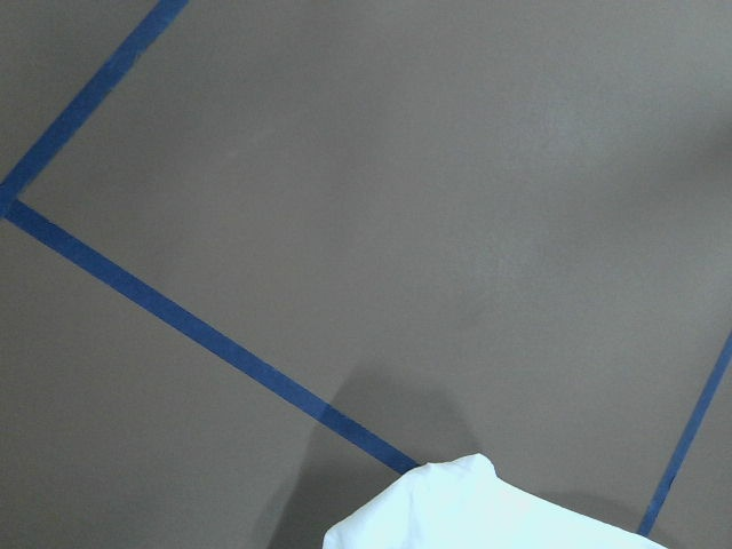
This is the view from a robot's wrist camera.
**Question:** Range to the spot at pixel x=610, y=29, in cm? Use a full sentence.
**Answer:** The spot at pixel x=610, y=29 lies at roughly 34 cm from the camera.

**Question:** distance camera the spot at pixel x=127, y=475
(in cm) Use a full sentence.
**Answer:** From the lens, the spot at pixel x=127, y=475 is about 25 cm away.

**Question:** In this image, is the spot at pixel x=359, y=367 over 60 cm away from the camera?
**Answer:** No.

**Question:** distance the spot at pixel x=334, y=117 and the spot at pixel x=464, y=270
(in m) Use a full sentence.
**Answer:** Between the spot at pixel x=334, y=117 and the spot at pixel x=464, y=270, the distance is 0.11 m.

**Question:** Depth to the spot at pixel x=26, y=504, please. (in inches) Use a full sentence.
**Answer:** The spot at pixel x=26, y=504 sits 9 in from the camera.

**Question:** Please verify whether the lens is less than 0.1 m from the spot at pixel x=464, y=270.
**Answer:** No.

